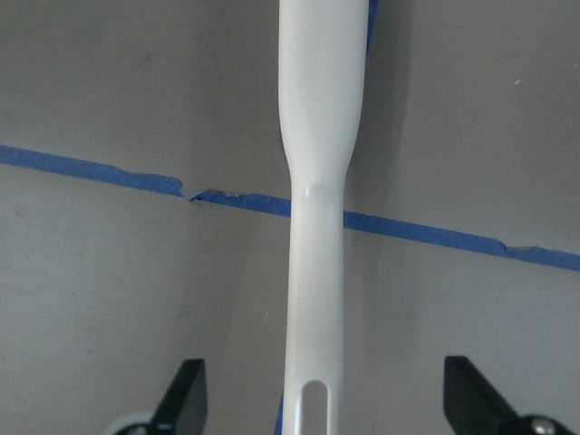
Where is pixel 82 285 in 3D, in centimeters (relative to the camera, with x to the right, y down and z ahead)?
(-11.8, 3.7, 23.8)

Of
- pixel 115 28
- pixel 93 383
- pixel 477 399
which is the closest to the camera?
pixel 477 399

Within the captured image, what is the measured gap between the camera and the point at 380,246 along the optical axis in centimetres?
24.2

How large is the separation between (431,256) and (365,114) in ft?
0.294

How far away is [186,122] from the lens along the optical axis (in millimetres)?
230

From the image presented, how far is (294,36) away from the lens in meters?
0.183

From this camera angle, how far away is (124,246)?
0.776ft

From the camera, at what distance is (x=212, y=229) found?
23.8cm

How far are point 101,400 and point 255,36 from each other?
225 mm

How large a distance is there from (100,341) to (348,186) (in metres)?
0.168

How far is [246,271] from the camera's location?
241 millimetres

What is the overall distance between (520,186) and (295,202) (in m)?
0.141

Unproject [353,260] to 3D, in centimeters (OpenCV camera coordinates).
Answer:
(3.6, 2.4, 24.3)

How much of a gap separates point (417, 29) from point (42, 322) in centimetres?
26.7

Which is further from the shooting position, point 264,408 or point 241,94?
point 264,408

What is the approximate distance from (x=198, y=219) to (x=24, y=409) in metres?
0.153

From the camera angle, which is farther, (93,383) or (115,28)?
(93,383)

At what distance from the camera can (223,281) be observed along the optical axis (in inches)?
9.49

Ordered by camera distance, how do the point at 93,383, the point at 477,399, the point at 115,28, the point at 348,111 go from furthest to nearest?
1. the point at 93,383
2. the point at 115,28
3. the point at 348,111
4. the point at 477,399

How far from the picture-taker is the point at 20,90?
22.5cm

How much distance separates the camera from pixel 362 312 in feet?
0.808

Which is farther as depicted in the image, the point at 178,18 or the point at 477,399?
the point at 178,18

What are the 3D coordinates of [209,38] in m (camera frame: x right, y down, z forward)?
(-0.044, -0.097, 0.226)
